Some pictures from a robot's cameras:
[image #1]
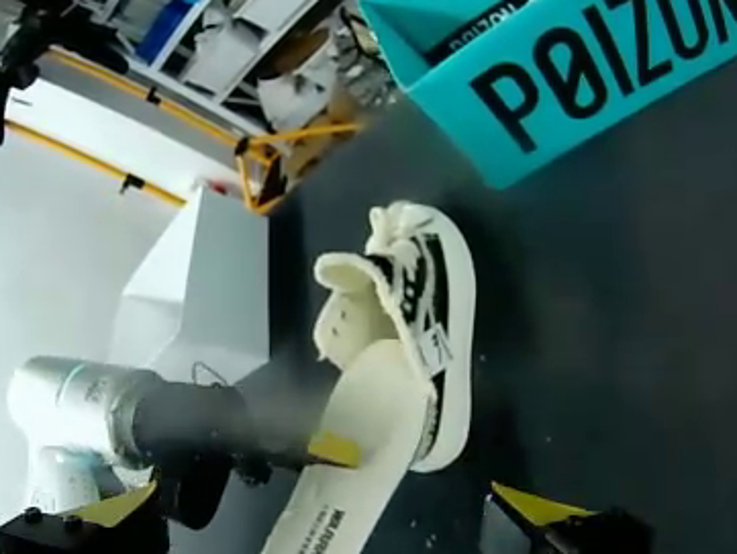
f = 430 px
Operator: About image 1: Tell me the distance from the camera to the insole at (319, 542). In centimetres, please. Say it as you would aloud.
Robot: Twenty-five centimetres.
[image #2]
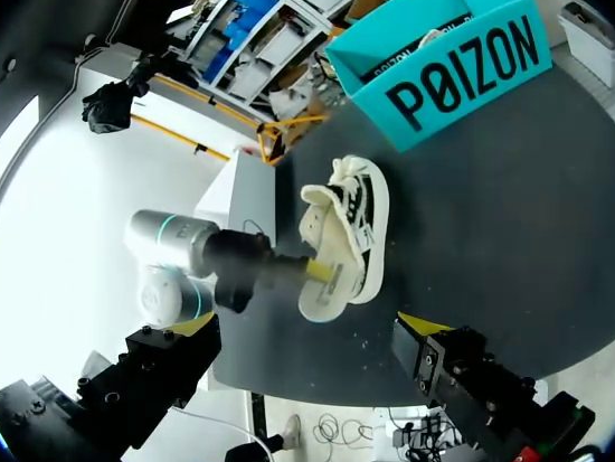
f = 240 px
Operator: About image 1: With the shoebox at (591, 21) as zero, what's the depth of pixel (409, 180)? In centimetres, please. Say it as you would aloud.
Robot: Twenty-six centimetres.
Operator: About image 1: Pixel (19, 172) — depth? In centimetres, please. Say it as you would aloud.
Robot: One hundred fifty-three centimetres.
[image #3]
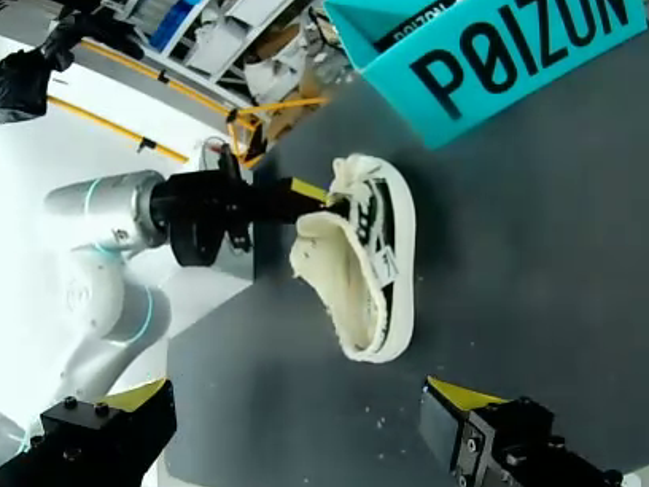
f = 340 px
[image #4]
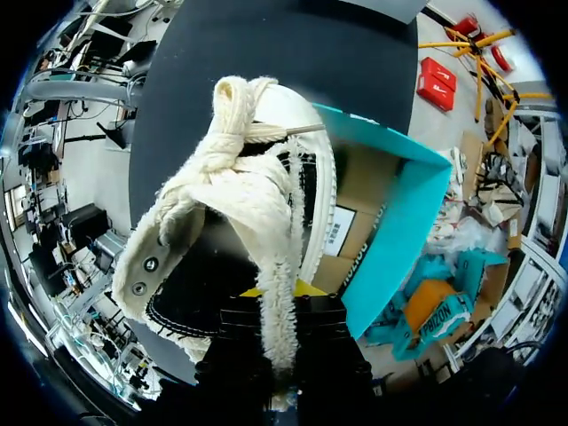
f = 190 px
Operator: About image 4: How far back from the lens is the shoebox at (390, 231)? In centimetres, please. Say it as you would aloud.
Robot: Thirty centimetres.
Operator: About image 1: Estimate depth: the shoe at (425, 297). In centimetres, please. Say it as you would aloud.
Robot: Thirty-six centimetres.
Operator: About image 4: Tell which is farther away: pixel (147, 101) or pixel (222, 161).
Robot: Pixel (147, 101).
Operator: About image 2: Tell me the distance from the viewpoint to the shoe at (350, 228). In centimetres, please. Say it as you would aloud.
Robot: Thirty-one centimetres.
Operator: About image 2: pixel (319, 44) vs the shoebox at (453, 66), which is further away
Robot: Pixel (319, 44).
